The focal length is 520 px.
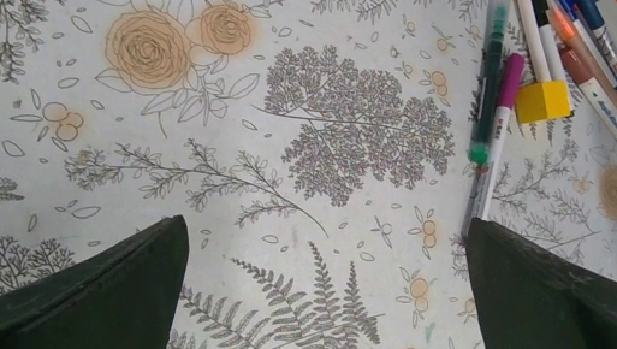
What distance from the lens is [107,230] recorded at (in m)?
0.23

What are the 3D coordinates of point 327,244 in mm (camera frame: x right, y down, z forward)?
(11, 38, 282)

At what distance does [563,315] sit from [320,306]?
0.20 meters

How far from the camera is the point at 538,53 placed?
36.7cm

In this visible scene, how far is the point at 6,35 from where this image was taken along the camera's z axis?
0.22 meters

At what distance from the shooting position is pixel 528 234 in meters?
0.35

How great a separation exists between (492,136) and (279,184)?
0.15 meters

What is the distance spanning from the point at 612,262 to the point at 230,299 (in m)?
0.31

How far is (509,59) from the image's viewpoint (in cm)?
35.5

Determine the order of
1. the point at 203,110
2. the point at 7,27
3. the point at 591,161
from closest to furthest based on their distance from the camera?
the point at 7,27
the point at 203,110
the point at 591,161

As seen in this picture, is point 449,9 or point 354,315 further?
point 449,9

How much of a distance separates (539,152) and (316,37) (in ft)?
0.62

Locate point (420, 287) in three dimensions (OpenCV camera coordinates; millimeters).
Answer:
(67, 67, 307)

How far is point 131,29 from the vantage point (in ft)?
0.81

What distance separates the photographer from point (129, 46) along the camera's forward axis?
246mm

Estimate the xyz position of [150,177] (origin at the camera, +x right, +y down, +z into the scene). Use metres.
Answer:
(-0.073, 0.001, 0.244)

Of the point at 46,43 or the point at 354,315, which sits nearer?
the point at 46,43

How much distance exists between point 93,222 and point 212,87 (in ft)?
0.28

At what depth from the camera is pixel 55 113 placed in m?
0.23

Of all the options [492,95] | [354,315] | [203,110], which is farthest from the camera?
[492,95]

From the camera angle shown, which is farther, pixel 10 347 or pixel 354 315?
pixel 354 315

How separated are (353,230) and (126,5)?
16.3 cm

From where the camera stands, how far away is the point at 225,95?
265mm
